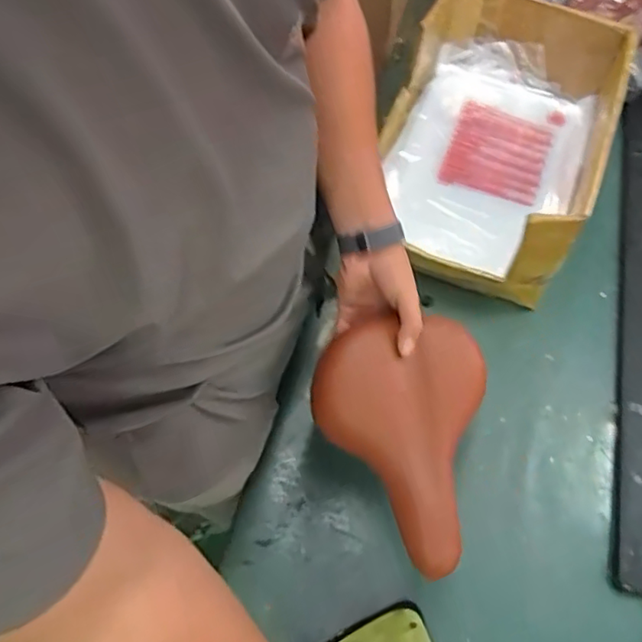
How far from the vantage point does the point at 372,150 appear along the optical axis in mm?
558

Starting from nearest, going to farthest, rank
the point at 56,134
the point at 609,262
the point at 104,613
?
the point at 56,134
the point at 104,613
the point at 609,262

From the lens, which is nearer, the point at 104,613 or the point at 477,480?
the point at 104,613

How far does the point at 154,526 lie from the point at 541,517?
1.572 feet

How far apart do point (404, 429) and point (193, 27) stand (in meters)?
0.434

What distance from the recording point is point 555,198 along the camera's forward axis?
2.733 ft

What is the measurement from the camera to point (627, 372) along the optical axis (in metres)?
0.749

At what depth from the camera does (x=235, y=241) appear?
1.148 ft

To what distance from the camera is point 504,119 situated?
89.9 centimetres

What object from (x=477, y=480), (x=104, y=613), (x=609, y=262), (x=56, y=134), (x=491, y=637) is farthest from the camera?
(x=609, y=262)

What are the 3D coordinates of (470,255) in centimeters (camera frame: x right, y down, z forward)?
(23.0, -10.1, 83.4)

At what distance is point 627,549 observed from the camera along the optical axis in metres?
0.655

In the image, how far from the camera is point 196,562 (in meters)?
0.443

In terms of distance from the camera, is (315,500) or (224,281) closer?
(224,281)

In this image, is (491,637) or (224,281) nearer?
(224,281)

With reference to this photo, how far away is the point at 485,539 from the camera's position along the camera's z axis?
0.692 meters

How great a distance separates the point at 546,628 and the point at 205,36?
68.4cm

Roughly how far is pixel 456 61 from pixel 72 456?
857 mm

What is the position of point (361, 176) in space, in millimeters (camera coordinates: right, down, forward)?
(44, -148, 568)

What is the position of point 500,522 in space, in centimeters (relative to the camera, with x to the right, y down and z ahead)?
(22.3, 24.2, 69.8)

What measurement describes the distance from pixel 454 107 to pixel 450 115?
0.053 ft

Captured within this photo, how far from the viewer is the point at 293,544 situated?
2.285 ft

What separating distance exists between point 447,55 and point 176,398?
736mm
